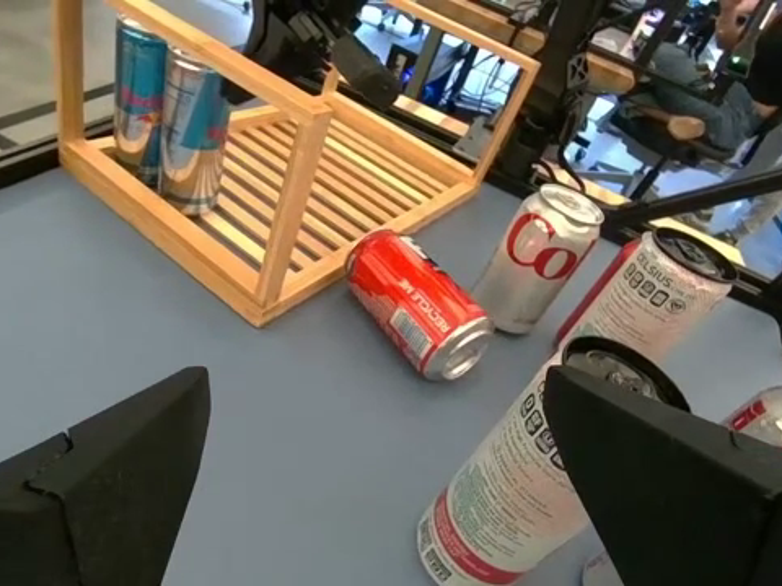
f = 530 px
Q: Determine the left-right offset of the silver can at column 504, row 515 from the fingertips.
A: For the silver can at column 504, row 515: 66 millimetres to the right.
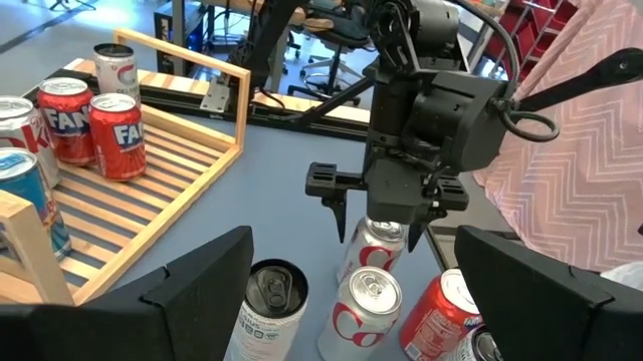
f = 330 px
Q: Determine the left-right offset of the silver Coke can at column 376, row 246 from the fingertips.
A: For the silver Coke can at column 376, row 246: 49 millimetres to the right.
